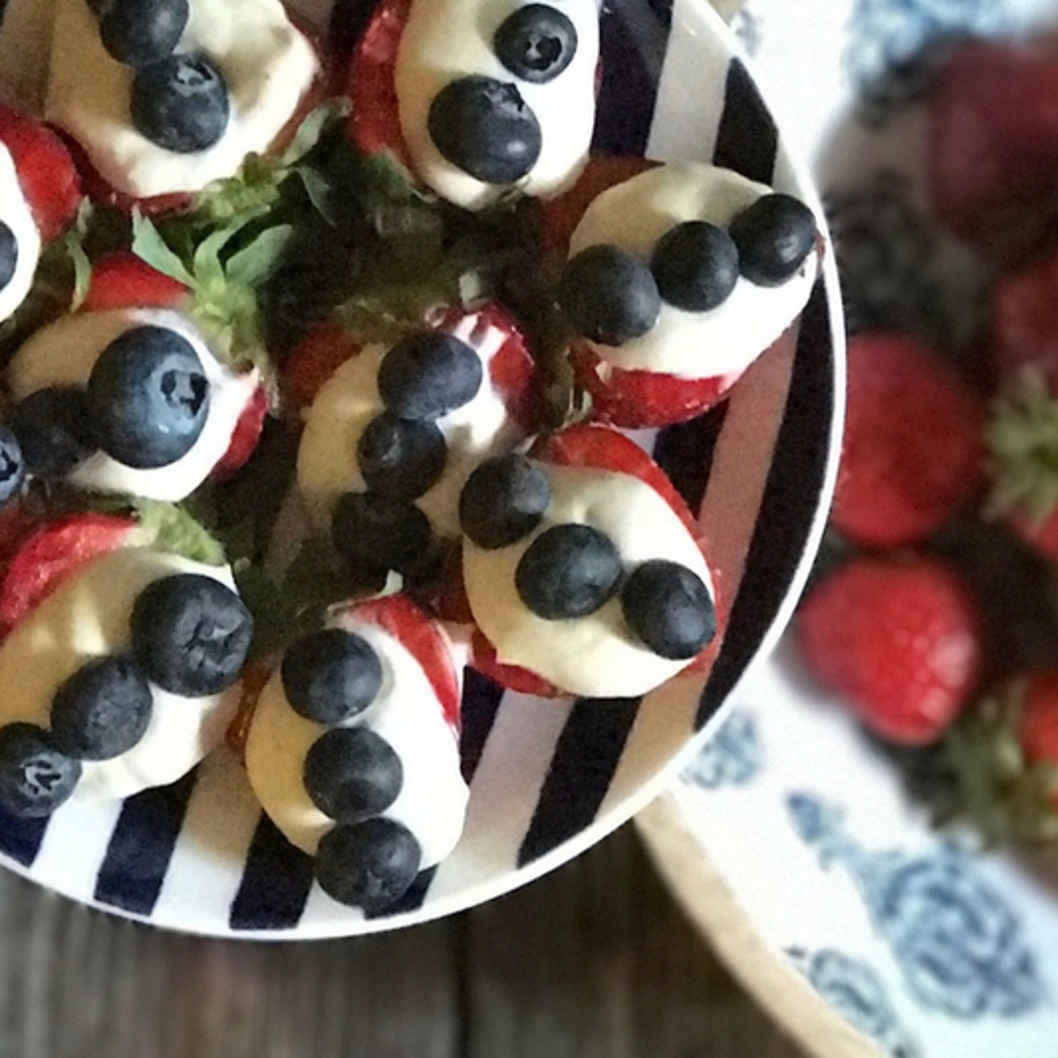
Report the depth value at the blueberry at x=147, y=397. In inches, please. 16
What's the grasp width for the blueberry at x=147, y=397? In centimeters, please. 2
